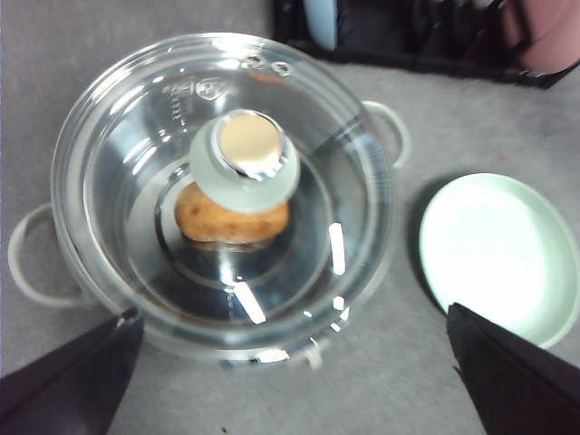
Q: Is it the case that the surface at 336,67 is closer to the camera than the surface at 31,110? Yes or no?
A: No
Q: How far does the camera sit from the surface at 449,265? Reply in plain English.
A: Maybe 0.475 m.
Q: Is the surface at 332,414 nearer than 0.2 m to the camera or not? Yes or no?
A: No
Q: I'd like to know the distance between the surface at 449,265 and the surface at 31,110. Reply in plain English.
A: It comes to 0.478 m.
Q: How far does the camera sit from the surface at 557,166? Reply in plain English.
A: Looks like 0.561 m.
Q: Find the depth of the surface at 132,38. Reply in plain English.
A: Looks like 0.473 m.
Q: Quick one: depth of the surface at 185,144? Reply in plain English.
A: Estimated at 0.379 m.
